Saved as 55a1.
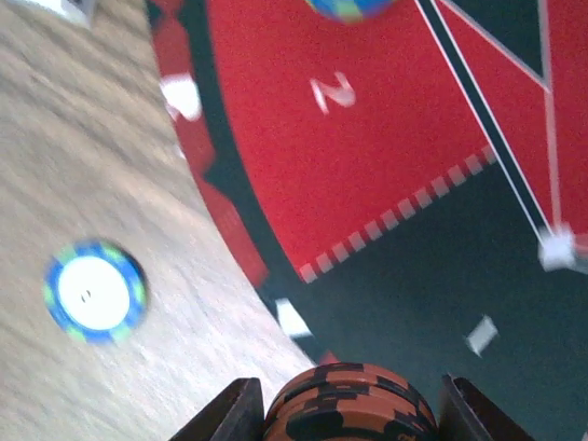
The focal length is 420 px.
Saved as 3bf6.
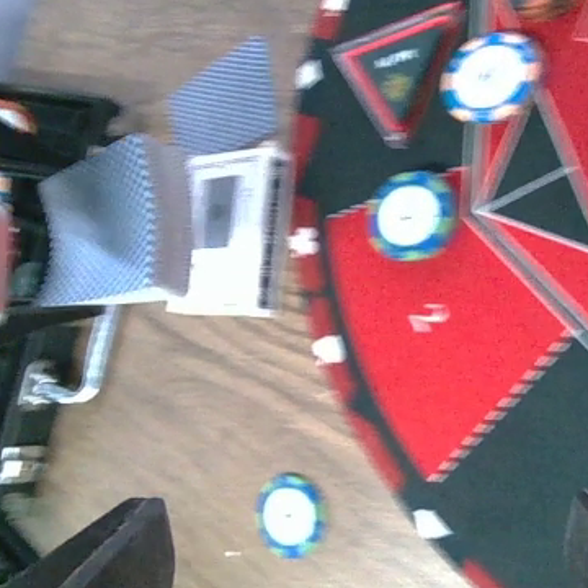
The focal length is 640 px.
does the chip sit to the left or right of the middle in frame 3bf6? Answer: right
